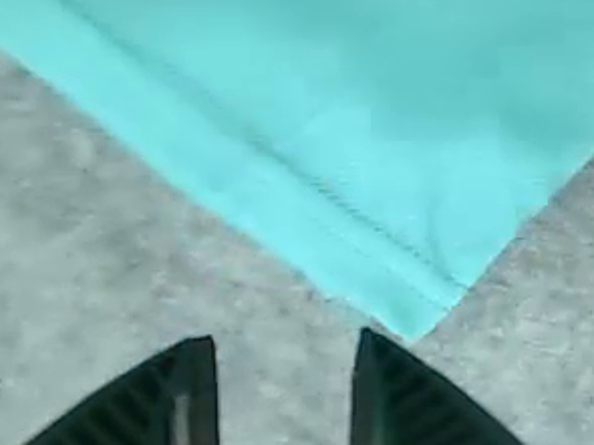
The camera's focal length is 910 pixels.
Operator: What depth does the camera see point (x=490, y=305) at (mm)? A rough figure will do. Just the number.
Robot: 215
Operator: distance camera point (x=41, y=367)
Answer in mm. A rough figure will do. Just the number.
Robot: 231
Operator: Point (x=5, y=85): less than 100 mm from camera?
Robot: Nope
